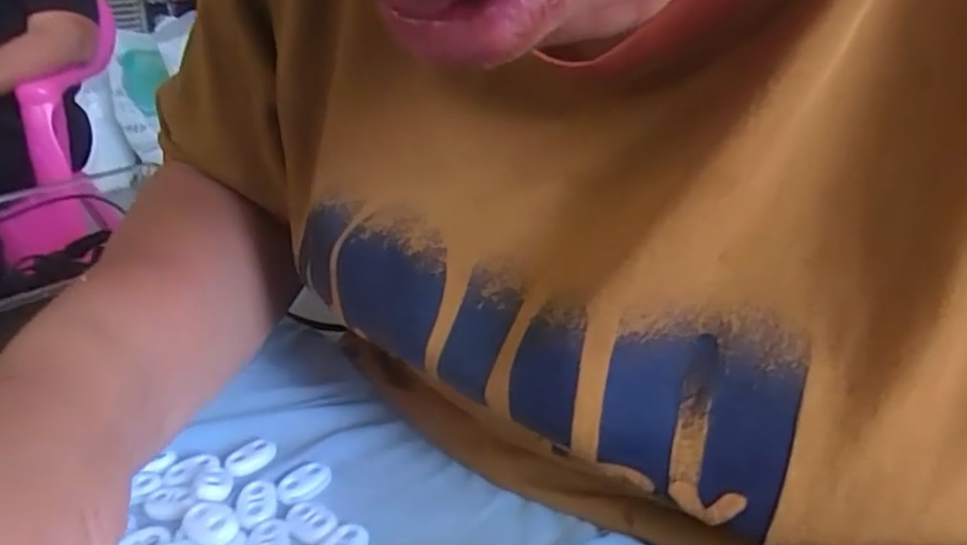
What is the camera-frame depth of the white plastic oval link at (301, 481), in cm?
25.8
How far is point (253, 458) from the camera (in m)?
0.272
